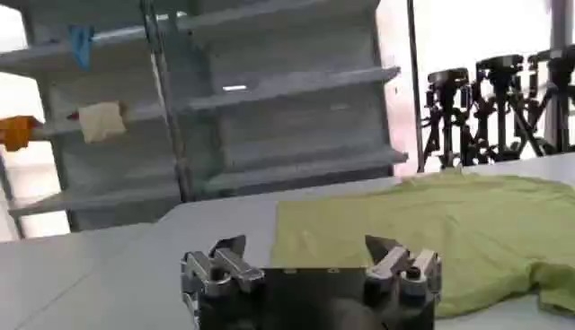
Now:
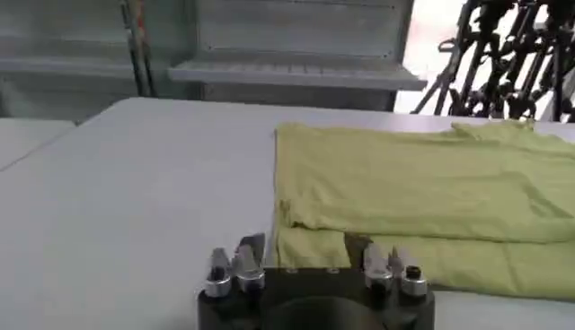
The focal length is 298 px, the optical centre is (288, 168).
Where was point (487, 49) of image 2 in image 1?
[453, 120]
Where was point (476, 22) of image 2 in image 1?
[437, 103]
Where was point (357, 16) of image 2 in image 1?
[343, 117]
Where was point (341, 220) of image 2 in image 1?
[311, 243]
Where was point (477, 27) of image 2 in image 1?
[439, 106]
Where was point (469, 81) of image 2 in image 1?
[447, 146]
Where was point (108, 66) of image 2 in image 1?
[160, 190]
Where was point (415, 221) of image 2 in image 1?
[355, 237]
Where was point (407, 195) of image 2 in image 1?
[355, 226]
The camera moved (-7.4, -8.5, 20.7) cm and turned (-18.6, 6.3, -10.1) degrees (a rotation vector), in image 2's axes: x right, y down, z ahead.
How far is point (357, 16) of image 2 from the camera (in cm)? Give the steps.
In image 1: (343, 117)
Lens distortion: small
Corrected for the turn = (343, 117) rotated by (18.6, -6.3, 10.1) degrees = (332, 19)
Parallax in x = 332 - 357 = -25 px
Pixels from centre = 332 - 288 = 44 px
Depth = (focal length · move right - pixels from centre · move ahead) / parallax = (298 · (-7.4) - 44 · 20.7) / (-25) = (-2205.2 - 910.8) / (-25) = -3116 / (-25) = 124.6 cm
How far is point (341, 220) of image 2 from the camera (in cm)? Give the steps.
In image 1: (311, 243)
Lens distortion: small
Corrected for the turn = (311, 243) rotated by (18.6, -6.3, 10.1) degrees = (273, 145)
Parallax in y = 145 - 220 = -75 px
Pixels from centre = 145 - 168 = -23 px
Depth = (focal length · move down - pixels from centre · move ahead) / parallax = (298 · (-8.5) - (-23) · 20.7) / (-75) = (-2533 - (-476.1)) / (-75) = -2056.9 / (-75) = 27.4 cm
